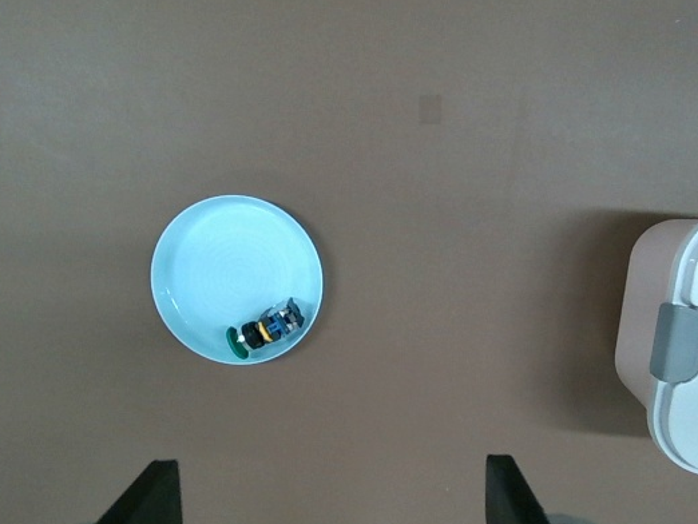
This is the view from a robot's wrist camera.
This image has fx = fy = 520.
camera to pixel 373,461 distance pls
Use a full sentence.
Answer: The camera is separated from pixel 373,461 by 60.4 cm.
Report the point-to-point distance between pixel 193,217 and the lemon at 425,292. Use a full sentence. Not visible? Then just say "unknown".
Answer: unknown
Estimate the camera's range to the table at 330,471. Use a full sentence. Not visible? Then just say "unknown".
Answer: The table at 330,471 lies at roughly 60.8 cm from the camera.
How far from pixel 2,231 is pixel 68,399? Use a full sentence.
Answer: The direct distance between pixel 68,399 and pixel 2,231 works out to 20.4 cm.
